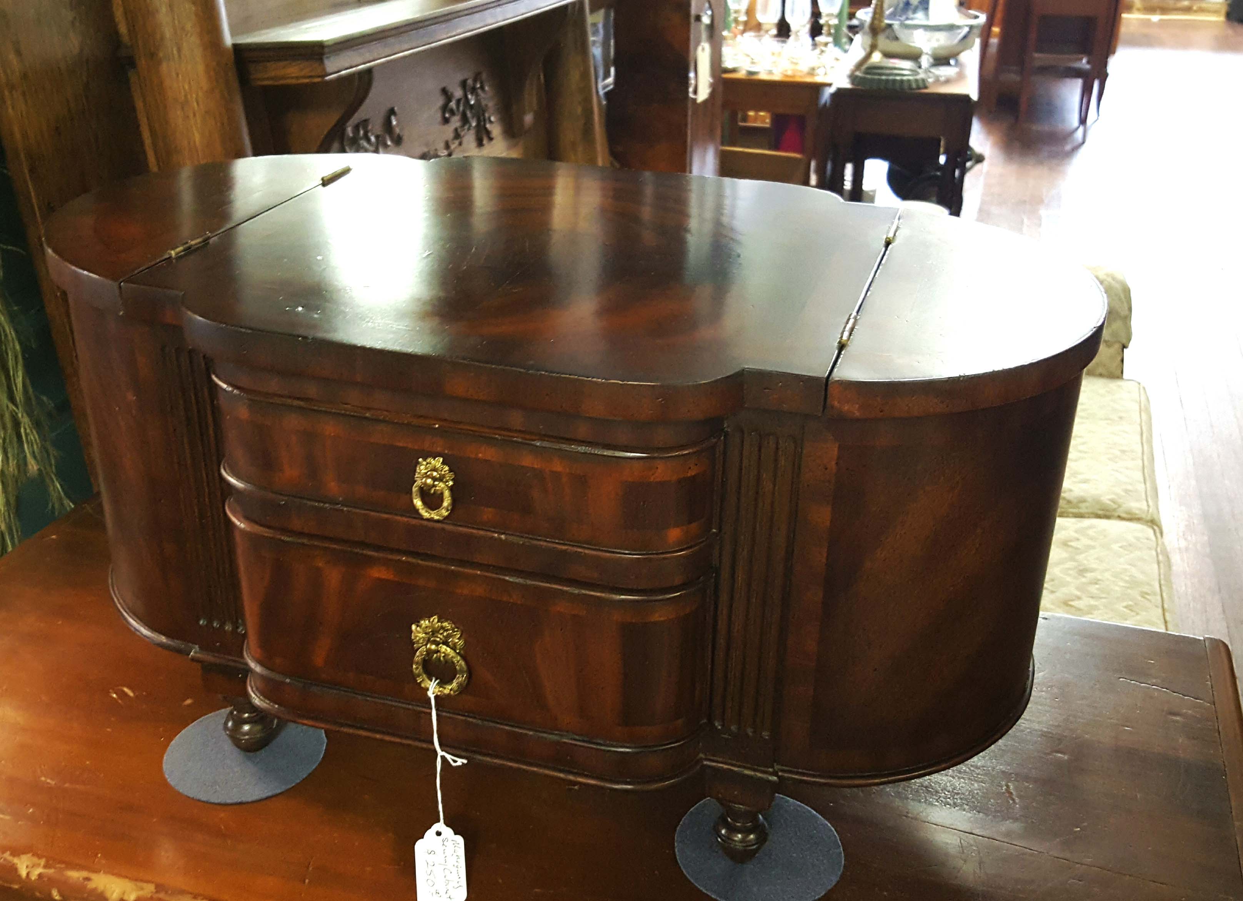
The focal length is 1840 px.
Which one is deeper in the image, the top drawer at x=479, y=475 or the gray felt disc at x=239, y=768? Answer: The gray felt disc
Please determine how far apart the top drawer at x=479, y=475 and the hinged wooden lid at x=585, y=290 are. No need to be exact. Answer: 12 centimeters
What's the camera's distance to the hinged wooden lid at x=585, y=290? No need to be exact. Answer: 93 centimeters
